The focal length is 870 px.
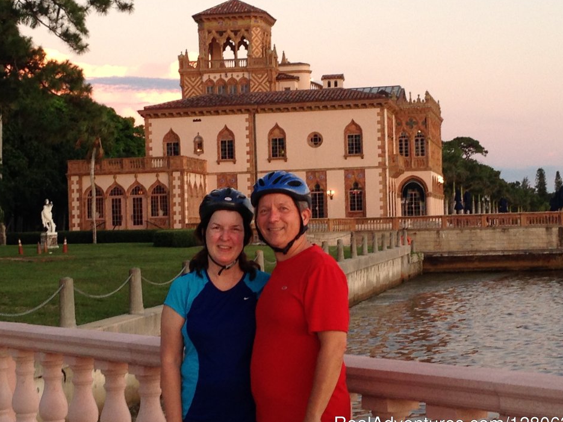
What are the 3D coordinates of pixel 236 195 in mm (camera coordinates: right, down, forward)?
(-200, -67, 3879)

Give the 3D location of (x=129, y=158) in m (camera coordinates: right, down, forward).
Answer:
(-8.56, -2.95, 49.21)

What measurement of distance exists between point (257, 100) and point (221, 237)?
162 feet

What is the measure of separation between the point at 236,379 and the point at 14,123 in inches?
730

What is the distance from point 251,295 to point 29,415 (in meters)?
2.28

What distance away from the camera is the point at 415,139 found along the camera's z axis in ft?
188

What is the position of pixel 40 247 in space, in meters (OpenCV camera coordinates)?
(-9.83, 1.47, 35.52)

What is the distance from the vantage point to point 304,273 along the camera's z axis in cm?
327

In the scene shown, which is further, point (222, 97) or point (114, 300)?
point (222, 97)

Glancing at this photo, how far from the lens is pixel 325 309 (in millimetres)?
3153

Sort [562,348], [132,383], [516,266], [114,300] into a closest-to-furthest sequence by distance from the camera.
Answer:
1. [132,383]
2. [114,300]
3. [562,348]
4. [516,266]

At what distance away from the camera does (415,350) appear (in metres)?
20.1

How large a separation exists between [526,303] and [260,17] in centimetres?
4576

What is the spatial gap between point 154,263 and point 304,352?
2459cm

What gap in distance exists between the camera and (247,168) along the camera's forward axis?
5221 centimetres

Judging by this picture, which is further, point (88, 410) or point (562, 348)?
point (562, 348)

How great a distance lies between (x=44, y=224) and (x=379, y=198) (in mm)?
20922

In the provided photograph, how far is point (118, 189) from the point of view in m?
49.3

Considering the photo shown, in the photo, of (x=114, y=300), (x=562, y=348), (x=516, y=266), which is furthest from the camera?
(x=516, y=266)

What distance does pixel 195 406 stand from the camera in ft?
11.9

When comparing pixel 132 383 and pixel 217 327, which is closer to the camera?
pixel 217 327

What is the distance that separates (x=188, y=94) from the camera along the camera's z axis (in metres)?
70.5

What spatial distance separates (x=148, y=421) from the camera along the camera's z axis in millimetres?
4444
